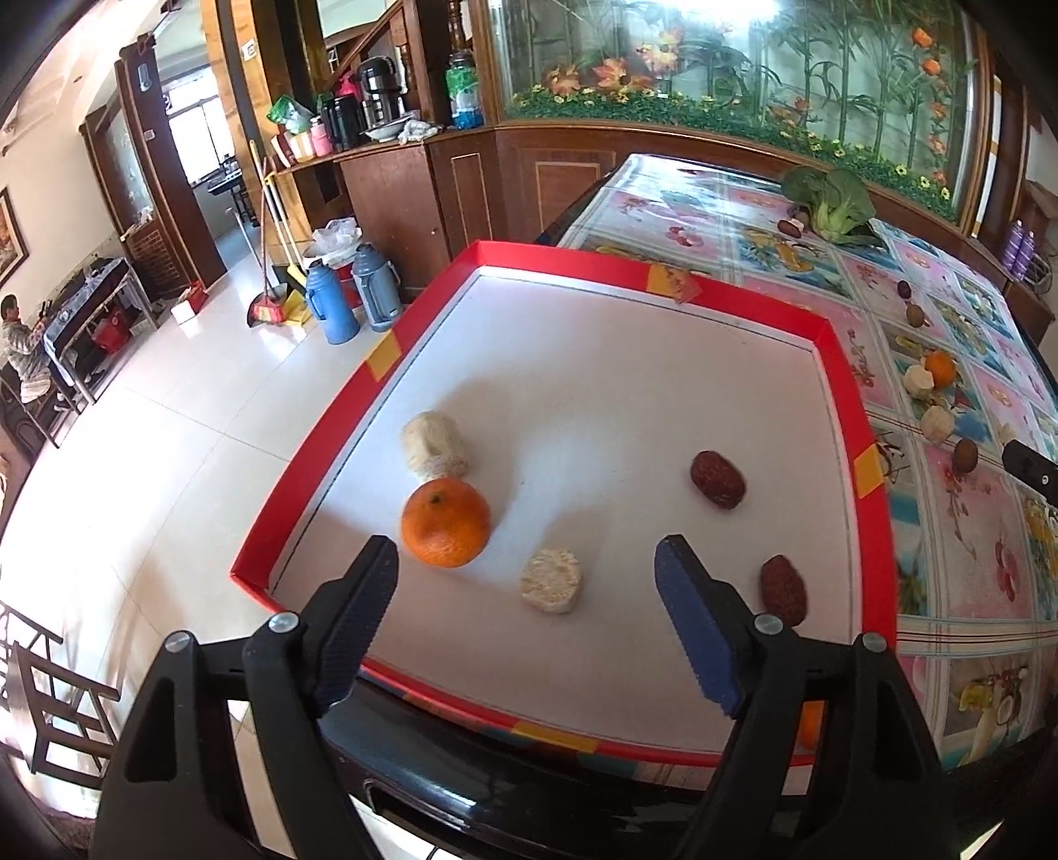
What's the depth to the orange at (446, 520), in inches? 5.2 inches.
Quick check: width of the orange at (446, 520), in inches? 1.2 inches.
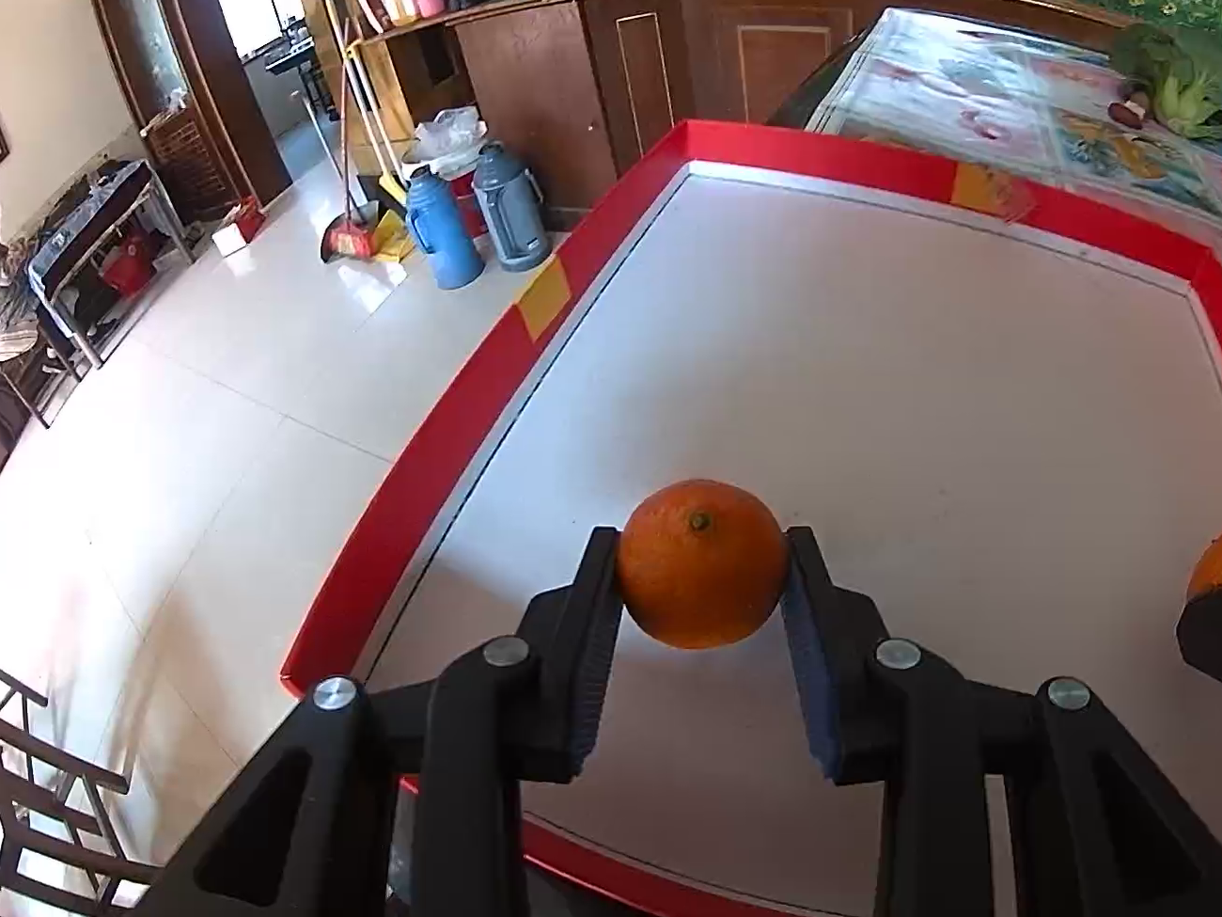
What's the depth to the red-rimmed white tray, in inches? 6.0 inches.
